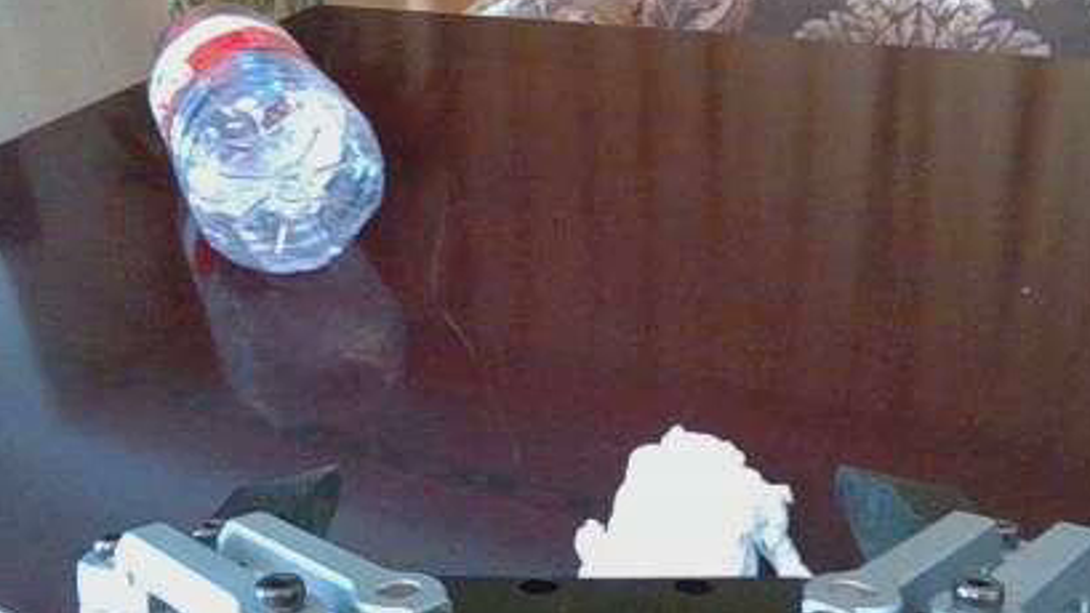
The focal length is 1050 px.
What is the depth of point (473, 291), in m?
0.340
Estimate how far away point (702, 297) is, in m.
0.328
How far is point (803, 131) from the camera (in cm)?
44.1
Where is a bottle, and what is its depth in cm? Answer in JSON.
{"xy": [275, 158], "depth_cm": 34.1}
